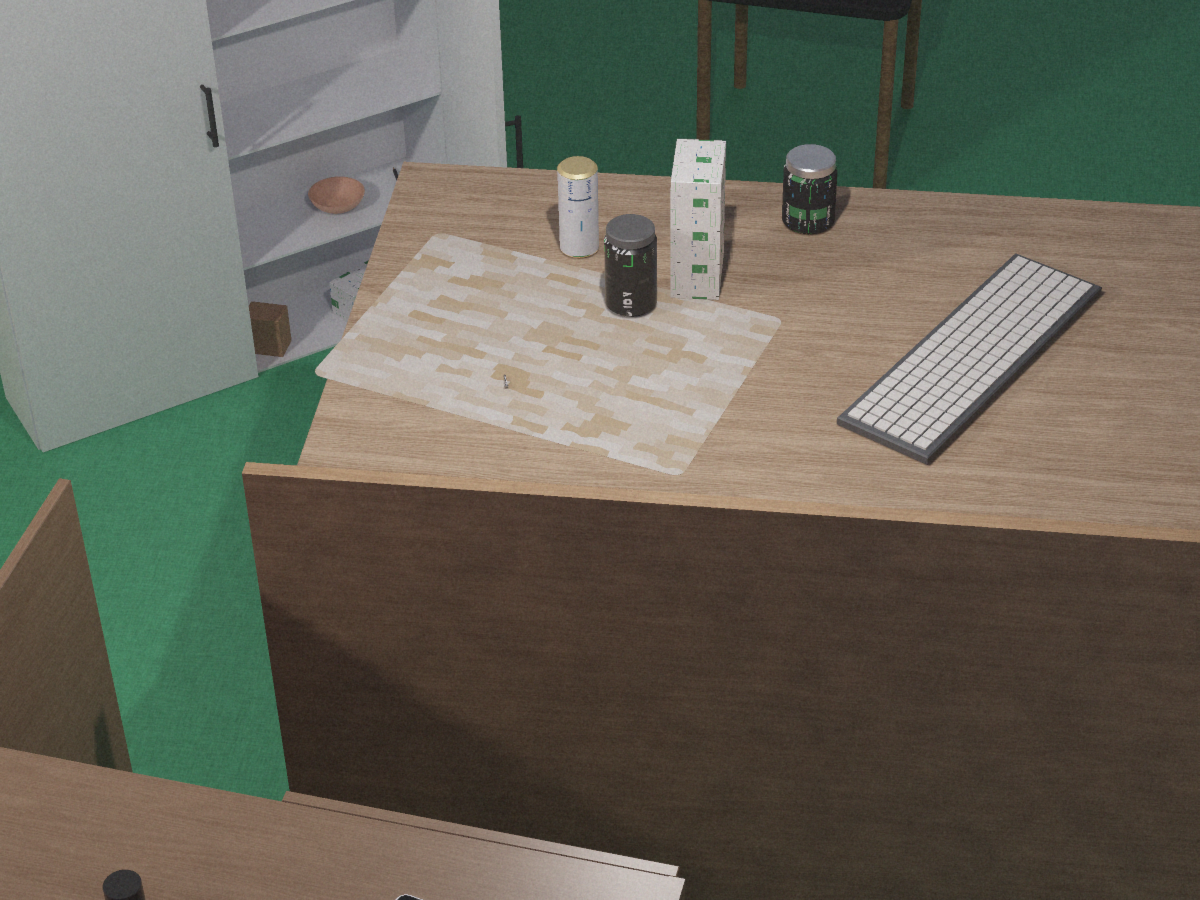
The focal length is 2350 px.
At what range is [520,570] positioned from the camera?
267.3 cm

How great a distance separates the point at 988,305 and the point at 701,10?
1871mm

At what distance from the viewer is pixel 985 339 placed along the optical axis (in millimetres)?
2987

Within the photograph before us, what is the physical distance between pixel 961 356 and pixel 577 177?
555mm

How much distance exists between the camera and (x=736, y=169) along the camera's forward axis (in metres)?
5.036

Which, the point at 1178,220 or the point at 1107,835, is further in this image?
the point at 1178,220

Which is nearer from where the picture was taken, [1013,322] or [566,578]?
[566,578]

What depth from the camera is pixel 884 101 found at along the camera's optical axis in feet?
15.660

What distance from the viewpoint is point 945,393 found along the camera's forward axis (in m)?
2.909

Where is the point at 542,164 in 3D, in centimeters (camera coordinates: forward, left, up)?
(506.4, 12.4, 61.6)

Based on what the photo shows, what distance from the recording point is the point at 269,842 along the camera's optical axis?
224.3 cm

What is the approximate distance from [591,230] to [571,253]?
4.4 cm

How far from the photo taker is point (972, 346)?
9.770ft

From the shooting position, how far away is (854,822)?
2874mm

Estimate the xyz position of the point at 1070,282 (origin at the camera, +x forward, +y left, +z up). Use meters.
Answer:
(3.078, -0.617, 0.220)

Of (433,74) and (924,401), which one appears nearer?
(924,401)

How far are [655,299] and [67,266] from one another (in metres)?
1.481
